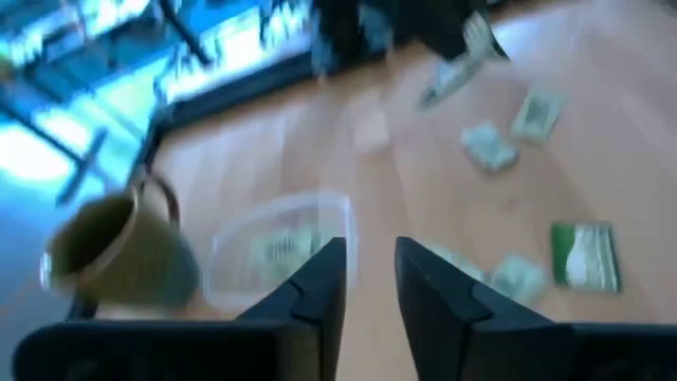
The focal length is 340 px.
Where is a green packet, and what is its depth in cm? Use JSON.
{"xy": [582, 239], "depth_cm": 25.9}
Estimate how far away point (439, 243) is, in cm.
30.3
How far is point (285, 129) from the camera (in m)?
0.498
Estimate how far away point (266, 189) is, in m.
0.435
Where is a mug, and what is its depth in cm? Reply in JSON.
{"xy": [119, 259], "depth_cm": 27.9}
